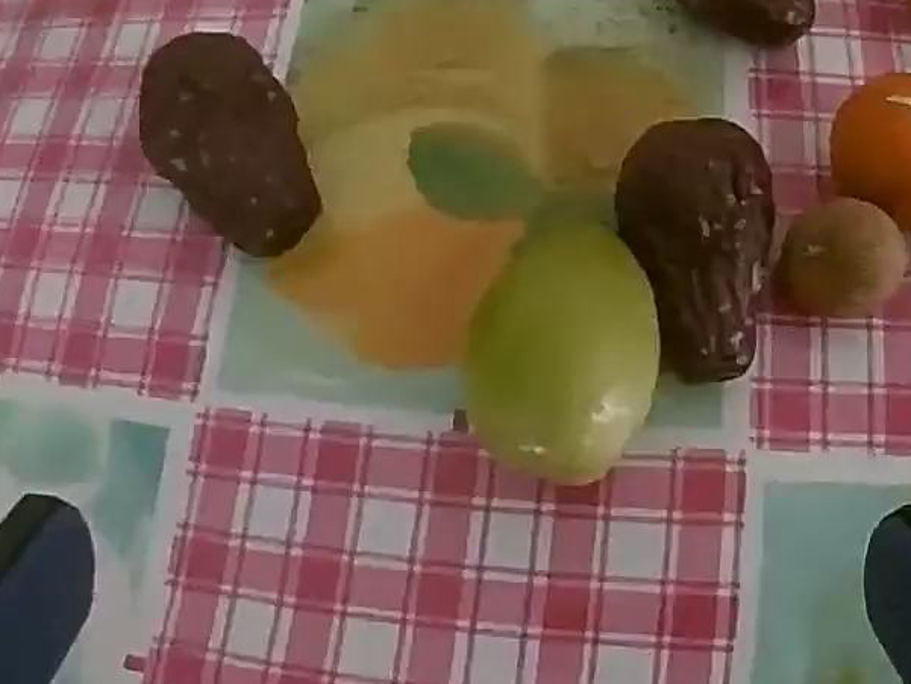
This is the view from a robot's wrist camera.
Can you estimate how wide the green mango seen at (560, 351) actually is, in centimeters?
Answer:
Probably around 3.7 cm.
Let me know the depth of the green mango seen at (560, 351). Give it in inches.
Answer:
6.7 in.
